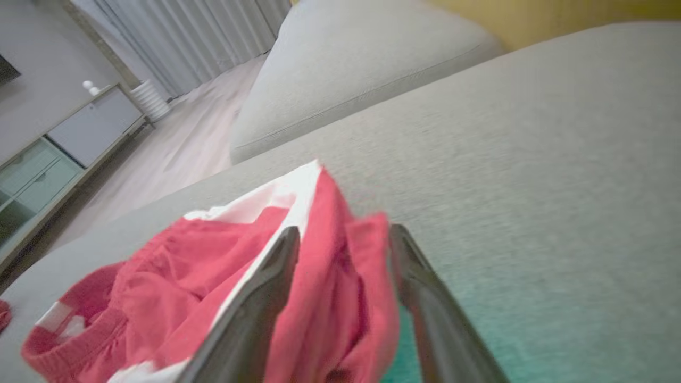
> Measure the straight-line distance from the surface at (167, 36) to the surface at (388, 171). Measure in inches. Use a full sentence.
Between the surface at (167, 36) and the surface at (388, 171), the distance is 159.4 inches.
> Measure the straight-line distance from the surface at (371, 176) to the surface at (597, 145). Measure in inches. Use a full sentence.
Between the surface at (371, 176) and the surface at (597, 145), the distance is 5.8 inches.
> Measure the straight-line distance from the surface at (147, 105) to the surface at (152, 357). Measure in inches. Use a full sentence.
Between the surface at (147, 105) and the surface at (152, 357), the distance is 136.5 inches.
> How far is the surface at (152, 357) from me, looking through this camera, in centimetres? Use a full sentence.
The surface at (152, 357) appears at a camera distance of 13.0 centimetres.
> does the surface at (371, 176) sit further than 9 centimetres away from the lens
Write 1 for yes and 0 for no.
1
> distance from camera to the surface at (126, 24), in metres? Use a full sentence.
The distance from the camera to the surface at (126, 24) is 2.866 metres.
